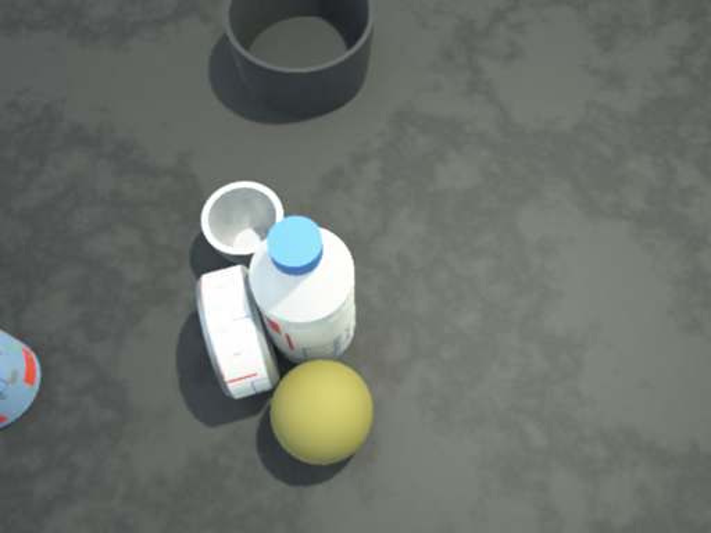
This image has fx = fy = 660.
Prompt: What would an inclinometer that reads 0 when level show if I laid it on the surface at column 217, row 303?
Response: 9 degrees.

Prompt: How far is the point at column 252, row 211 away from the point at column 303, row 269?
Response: 16.2 cm.

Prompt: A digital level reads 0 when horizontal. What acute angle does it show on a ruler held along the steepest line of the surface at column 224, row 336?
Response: 20 degrees.

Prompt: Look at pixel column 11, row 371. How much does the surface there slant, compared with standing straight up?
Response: 0 degrees.

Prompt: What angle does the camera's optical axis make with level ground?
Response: 67 degrees.

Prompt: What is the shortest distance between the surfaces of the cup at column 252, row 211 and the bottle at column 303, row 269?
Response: 2.0 cm.

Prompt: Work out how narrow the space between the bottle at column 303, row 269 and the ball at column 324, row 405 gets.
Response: 0.7 cm.

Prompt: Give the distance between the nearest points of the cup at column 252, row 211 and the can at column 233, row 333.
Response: 0.9 cm.

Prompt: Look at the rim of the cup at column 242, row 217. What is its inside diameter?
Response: 4.9 cm.

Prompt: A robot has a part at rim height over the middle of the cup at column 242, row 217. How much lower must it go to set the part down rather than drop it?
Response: 4.7 cm.

